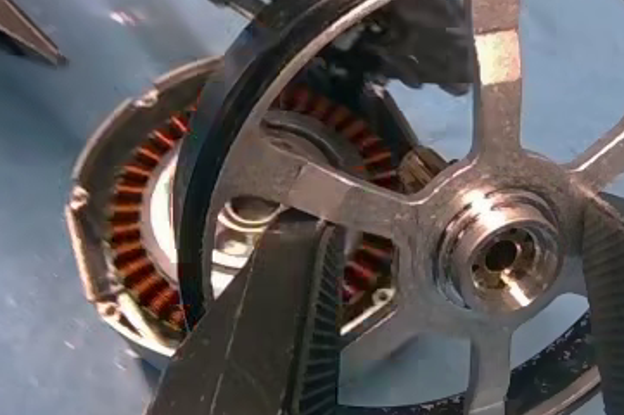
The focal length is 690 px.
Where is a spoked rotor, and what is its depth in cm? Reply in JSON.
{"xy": [484, 237], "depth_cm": 9.0}
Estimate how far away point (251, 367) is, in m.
0.065
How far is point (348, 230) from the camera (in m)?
0.099
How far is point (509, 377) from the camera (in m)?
0.107
